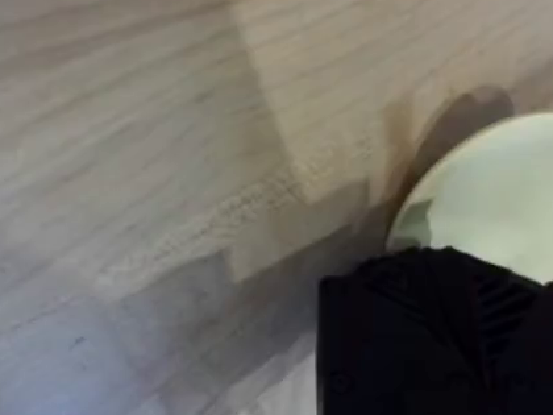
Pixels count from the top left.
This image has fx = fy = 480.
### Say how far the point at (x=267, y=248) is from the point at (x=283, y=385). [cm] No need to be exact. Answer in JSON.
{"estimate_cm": 7}

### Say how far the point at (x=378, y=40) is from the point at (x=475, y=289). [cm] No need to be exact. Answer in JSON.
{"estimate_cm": 9}

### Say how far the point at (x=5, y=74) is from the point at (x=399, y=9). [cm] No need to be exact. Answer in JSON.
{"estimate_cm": 11}

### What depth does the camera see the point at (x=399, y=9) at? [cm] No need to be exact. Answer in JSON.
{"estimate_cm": 15}

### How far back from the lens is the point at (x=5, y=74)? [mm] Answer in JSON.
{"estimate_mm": 86}

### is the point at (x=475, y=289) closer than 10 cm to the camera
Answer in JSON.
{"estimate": false}

